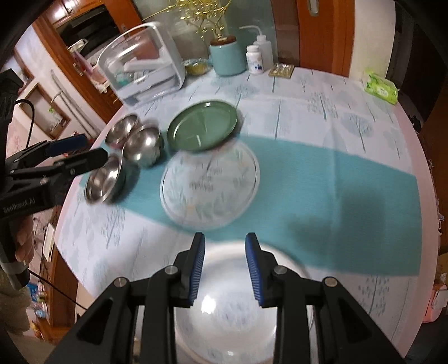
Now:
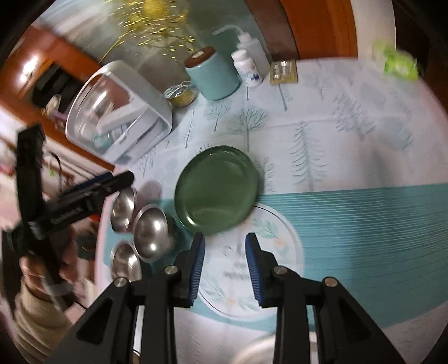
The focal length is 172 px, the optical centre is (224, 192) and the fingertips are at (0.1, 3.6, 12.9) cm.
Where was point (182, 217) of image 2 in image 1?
[170, 140]
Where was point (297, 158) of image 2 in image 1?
[271, 118]
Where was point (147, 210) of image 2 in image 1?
[146, 128]
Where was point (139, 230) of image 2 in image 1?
[133, 140]
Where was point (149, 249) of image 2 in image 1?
[134, 156]
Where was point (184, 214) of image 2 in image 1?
[172, 138]
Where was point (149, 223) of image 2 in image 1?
[143, 137]
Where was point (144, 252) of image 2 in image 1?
[129, 158]
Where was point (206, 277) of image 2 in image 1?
[174, 187]
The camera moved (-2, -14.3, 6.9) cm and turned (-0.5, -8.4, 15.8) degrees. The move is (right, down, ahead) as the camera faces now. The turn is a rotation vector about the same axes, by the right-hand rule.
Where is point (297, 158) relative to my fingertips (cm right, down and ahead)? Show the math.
Same point in image 1: (271, 118)
Lens distortion: too large to triangulate
Estimated depth ≈ 26.9 cm
Right of the camera ≈ 12.4 cm
Down from the camera ≈ -5.9 cm
From the fingertips = (right, down, depth) − fingertips = (12.4, -5.9, 26.9) − (0.1, 3.6, 12.9) = (12.3, -9.5, 14.0) cm
Is that point where the fingertips would close? no
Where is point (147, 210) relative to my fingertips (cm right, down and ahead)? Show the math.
Same point in image 1: (146, 128)
Lens distortion: too large to triangulate
Estimated depth ≈ 32.0 cm
Right of the camera ≈ -15.5 cm
Down from the camera ≈ 3.5 cm
From the fingertips = (right, down, depth) − fingertips = (-15.5, 3.5, 32.0) − (0.1, 3.6, 12.9) = (-15.6, -0.1, 19.1) cm
Is that point where the fingertips would close? no
